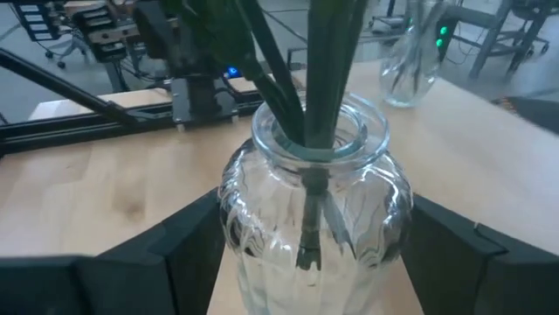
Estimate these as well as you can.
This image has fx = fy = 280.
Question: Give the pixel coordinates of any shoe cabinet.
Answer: Not in the image

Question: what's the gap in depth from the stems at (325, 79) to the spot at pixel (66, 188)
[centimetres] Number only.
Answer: 35.3

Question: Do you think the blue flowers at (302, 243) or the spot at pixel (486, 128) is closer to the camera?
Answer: No blue flowers visible

